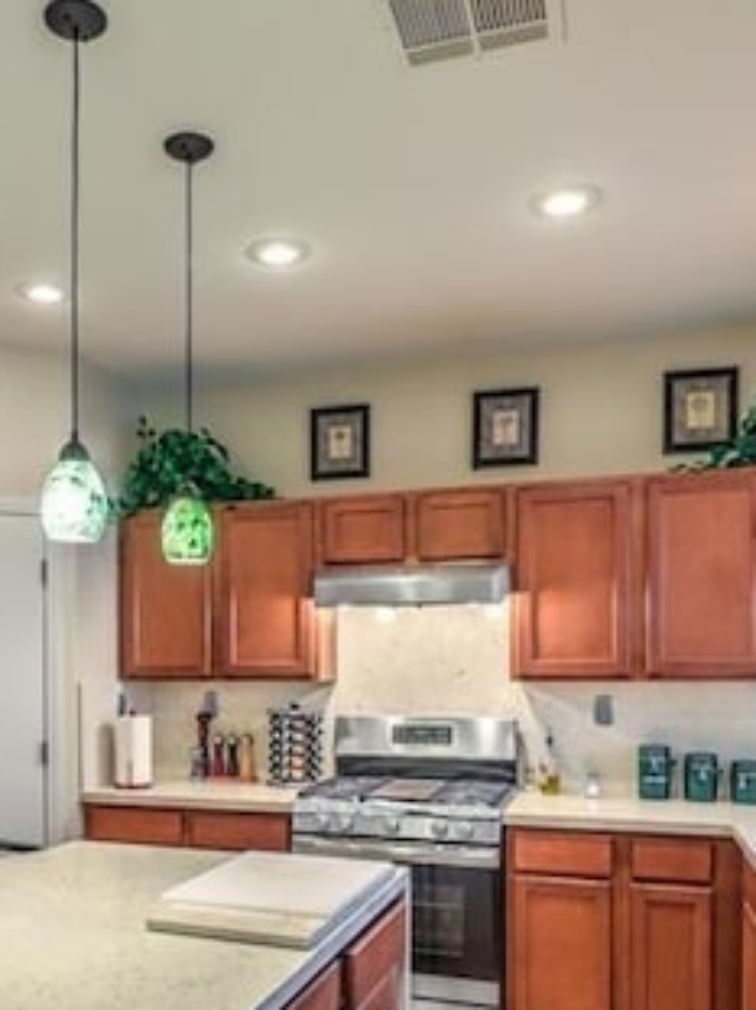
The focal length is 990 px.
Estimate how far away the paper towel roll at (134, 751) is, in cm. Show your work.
Edge pixels: (131, 713), (132, 788)
Physical size ≈ 32.2 cm
Size in pixels = √((132 - 131)² + (788 - 713)²) = 75 px
Distance from the camera = focal length · physical size / size in pixels = 990 · 32.2 / 75 = 425.0 cm
